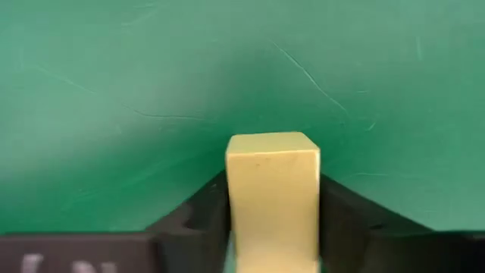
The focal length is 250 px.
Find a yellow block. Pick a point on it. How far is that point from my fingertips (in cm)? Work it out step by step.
Where the fingertips would meet: at (267, 181), depth ≈ 11.0 cm
Yellow block: at (271, 159), depth ≈ 7.8 cm
Forward = object depth − fingertip depth = 7.8 − 11.0 = -3.2 cm
Right of the fingertips ≈ -0.2 cm
Down from the fingertips ≈ -1.2 cm
Distance = √(forward² + right² + down²) = √((-3.2)² + (-0.2)² + (-1.2)²) = 3.4 cm
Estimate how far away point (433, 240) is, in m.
0.040
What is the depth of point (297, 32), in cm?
8.8
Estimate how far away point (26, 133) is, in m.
0.100
